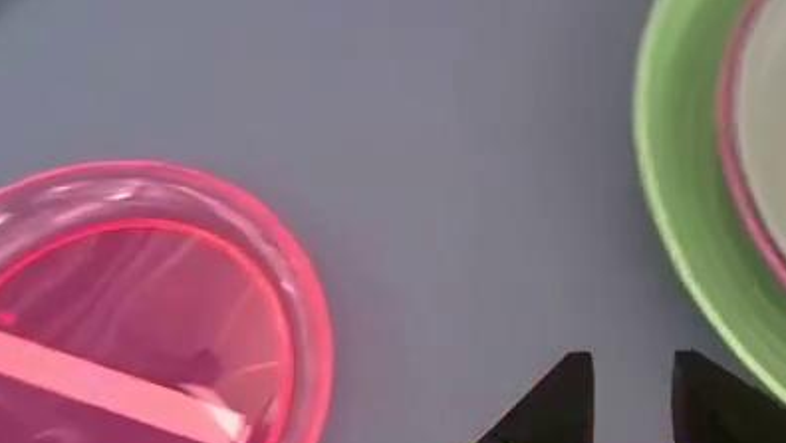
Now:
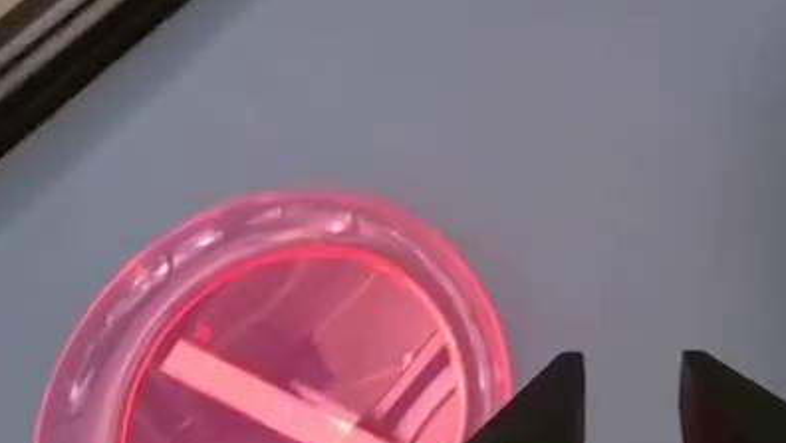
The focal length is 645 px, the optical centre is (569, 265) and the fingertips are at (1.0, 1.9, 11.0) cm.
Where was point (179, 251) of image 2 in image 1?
out of view
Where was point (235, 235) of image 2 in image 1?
[32, 211]
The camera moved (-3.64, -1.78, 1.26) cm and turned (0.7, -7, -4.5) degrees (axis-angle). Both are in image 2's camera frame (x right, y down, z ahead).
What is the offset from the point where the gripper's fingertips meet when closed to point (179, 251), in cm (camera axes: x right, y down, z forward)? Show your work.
Match in image 1: out of view, so can't triangulate
Depth by eye: about 23.4 cm
Right of the camera: about -14.3 cm
Down from the camera: about -0.5 cm
Offset = (right, down, depth) - fingertips = (-14.3, -0.5, 23.4) - (1.0, 1.9, 11.0) = (-15.3, -2.4, 12.4) cm
Would closing now pinch that exact spot? no
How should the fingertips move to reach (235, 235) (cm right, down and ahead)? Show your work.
Match in image 1: (32, 211)
Lens distortion: small
Without the rotation = (32, 211) rotated by (-0.7, 7, 4.5) degrees = (159, 188)
Shift in x = 159 - 235 = -76 px
Pixels from centre = 159 - 569 = -410 px
Depth = (focal length * move right - pixels from centre * move ahead) / shift = (645 * (-3.64) - (-410) * 1.26) / (-76) = (-2347.8 - (-516.6)) / (-76) = -1831.2 / (-76) = 24.1 cm
Right of the camera = (x - centre x) * depth / focal length = (235 - 569) * 24.1 / 645 = -12.5 cm
Down from the camera = (y - centre y) * depth / focal length = (235 - 265) * 24.1 / 645 = -1.1 cm
Offset = (right, down, depth) - fingertips = (-12.5, -1.1, 24.1) - (1.0, 1.9, 11.0) = (-13.5, -3.0, 13.1) cm
Would closing now pinch that exact spot? no
